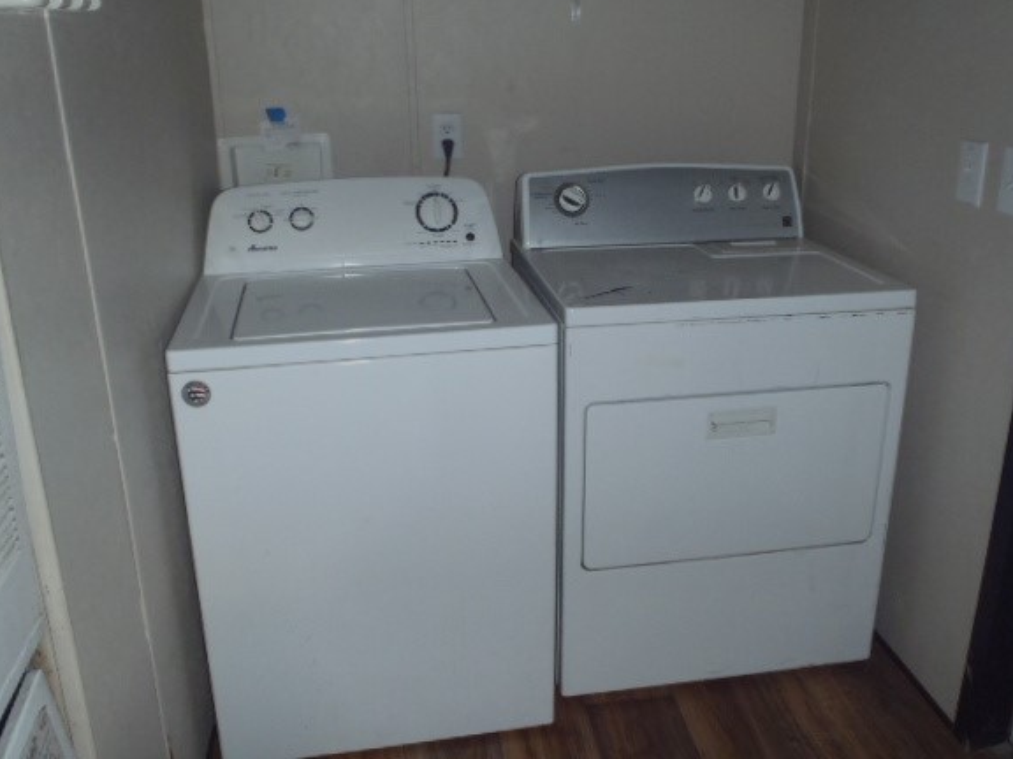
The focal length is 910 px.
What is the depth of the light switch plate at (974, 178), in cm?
178.5
